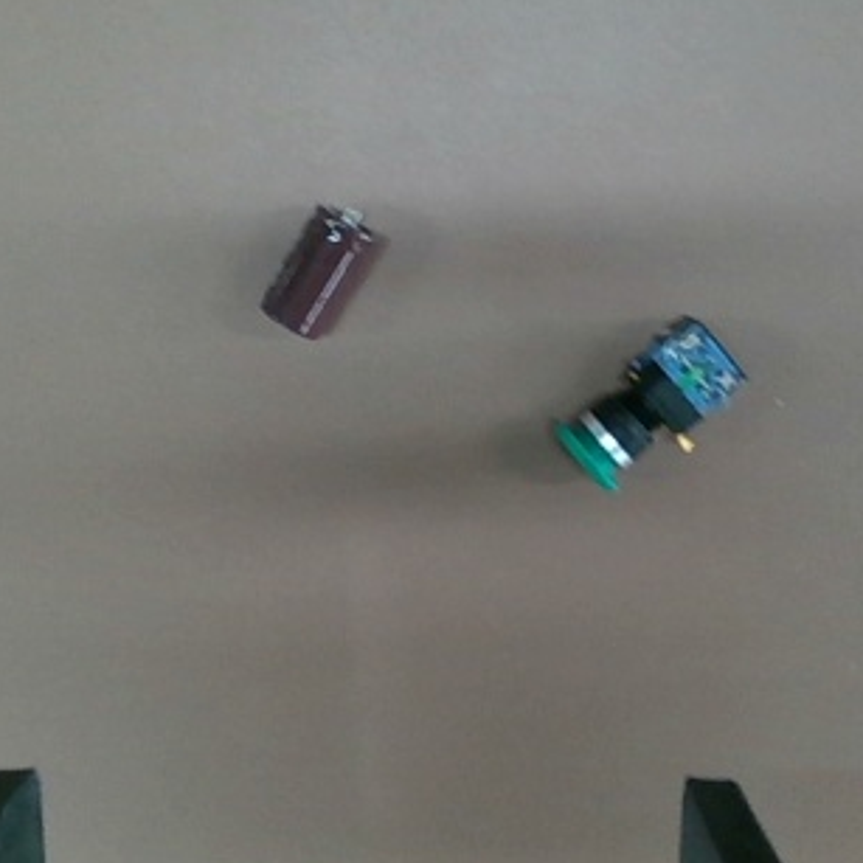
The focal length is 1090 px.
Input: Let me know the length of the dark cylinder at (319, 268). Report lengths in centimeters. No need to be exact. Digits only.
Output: 6
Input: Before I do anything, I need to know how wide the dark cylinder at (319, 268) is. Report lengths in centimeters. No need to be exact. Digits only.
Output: 3
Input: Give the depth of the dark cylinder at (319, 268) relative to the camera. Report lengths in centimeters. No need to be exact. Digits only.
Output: 45
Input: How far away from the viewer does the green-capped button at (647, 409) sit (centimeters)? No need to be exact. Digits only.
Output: 47
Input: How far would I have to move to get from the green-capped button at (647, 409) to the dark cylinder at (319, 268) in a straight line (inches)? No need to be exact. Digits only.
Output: 6
